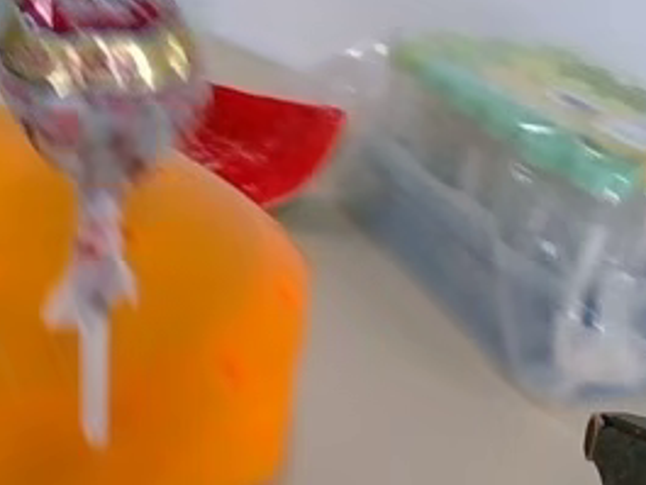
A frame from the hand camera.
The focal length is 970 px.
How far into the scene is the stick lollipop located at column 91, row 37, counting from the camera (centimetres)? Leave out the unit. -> 13.1
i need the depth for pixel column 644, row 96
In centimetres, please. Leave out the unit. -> 56.8
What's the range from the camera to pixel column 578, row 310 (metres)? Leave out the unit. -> 0.466
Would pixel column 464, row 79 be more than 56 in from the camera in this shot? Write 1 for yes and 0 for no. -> 0
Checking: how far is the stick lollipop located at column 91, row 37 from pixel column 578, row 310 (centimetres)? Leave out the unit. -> 37.2
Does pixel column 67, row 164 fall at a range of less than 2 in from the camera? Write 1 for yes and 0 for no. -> 0
